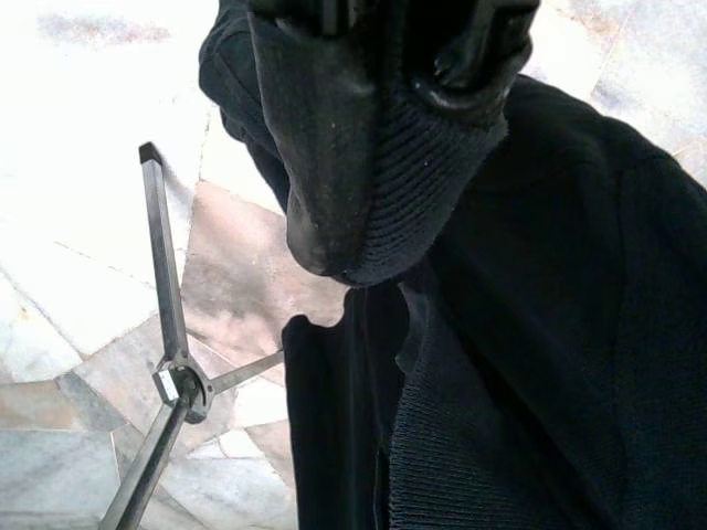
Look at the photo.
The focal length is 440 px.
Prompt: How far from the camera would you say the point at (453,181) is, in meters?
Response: 0.063 m

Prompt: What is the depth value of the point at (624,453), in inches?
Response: 3.8 in

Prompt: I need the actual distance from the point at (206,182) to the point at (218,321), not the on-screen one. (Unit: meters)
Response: 0.273 m

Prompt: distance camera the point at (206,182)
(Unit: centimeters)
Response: 70.4 cm

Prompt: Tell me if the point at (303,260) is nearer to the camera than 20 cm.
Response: yes

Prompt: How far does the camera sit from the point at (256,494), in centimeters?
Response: 110.1 cm

